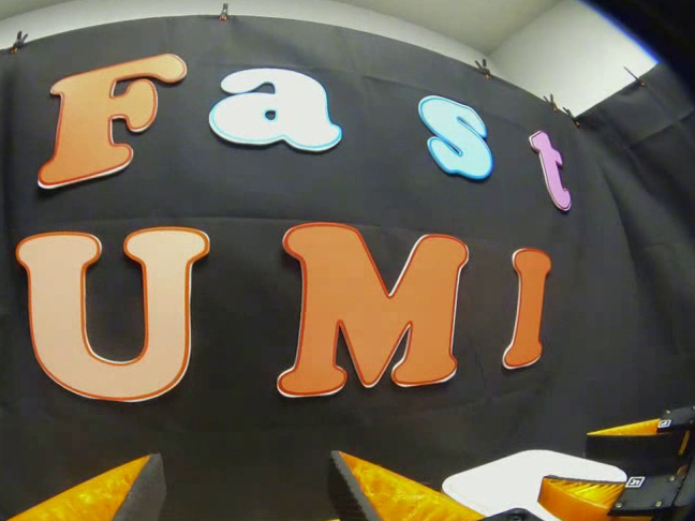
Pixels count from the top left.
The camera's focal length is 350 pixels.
How far off is pixel 38,444 from whoever took this picture? Tell me briefly.
=> Roughly 28.4 centimetres.
closest to cam between pixel 349,211 and the black cloth wall located at 244,432? Answer in a sentence.
=> The black cloth wall located at 244,432 is closest.
Is pixel 395,68 farther from the camera than pixel 418,431? Answer yes or no.
=> yes
